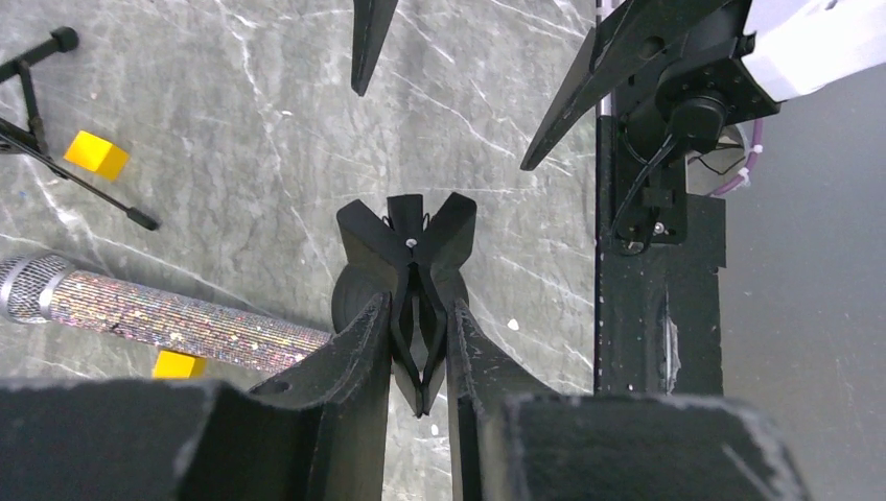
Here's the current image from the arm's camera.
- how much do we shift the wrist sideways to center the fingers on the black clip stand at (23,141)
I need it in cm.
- left: 29.9cm
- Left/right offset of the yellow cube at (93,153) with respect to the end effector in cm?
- left: 25.7cm
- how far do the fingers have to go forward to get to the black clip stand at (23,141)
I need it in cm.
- 18.4cm
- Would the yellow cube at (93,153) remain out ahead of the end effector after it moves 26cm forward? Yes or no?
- no
